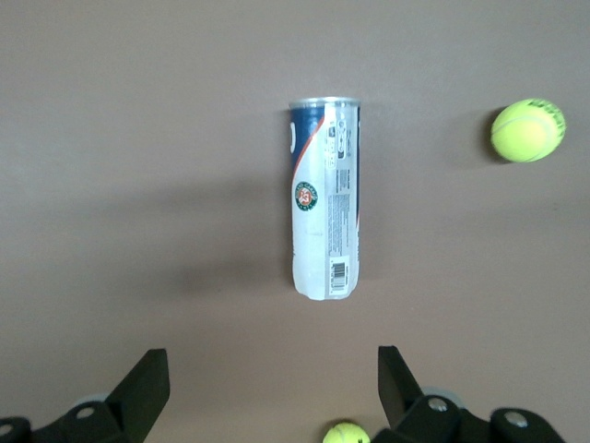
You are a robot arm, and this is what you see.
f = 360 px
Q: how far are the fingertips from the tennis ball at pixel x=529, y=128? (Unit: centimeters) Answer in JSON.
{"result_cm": 35.5}
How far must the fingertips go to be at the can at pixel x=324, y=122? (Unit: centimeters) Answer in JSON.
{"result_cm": 23.6}
